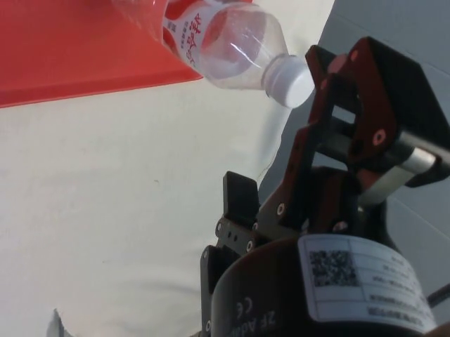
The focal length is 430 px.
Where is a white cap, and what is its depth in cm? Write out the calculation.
Location: (290, 84)
Edge pixels: (273, 69), (309, 94)
Apparent size = sqrt((309 - 273)^2 + (94 - 69)^2) = 44 px
Physical size: about 3.1 cm
Depth = focal length * physical size / apparent size = 430 * 3.1 / 44 = 30.3 cm
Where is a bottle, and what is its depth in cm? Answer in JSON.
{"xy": [232, 41], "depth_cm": 29.7}
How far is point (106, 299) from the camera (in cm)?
74.8
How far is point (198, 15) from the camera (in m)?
0.31
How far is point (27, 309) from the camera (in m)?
0.62
